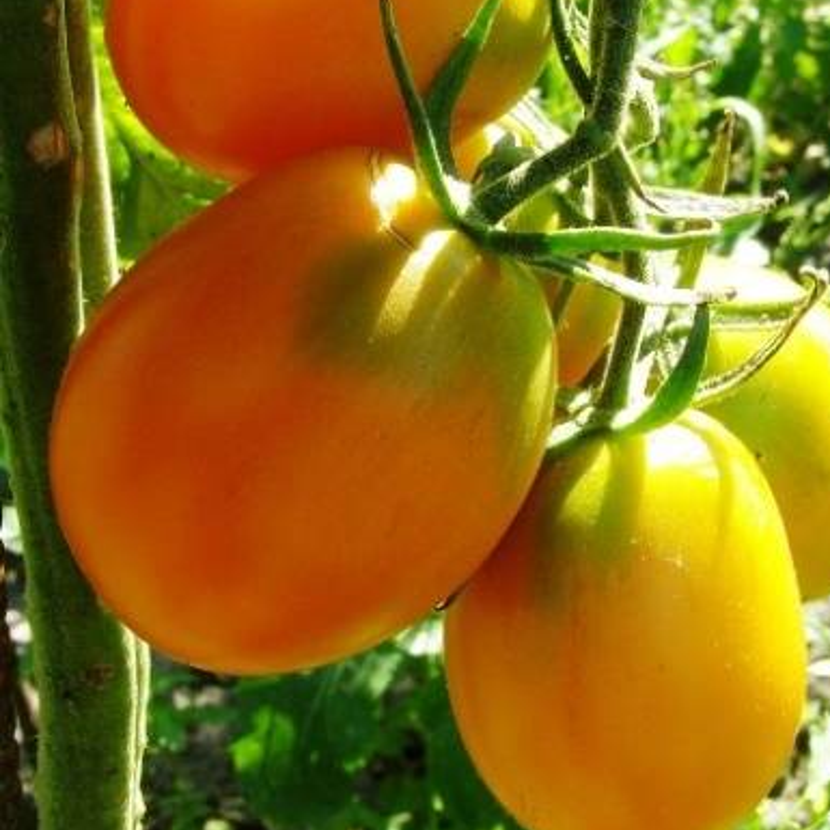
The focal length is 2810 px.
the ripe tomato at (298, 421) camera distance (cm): 37
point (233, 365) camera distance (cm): 37
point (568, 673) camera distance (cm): 40
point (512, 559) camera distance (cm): 40
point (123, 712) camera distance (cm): 45
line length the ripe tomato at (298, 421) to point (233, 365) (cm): 1
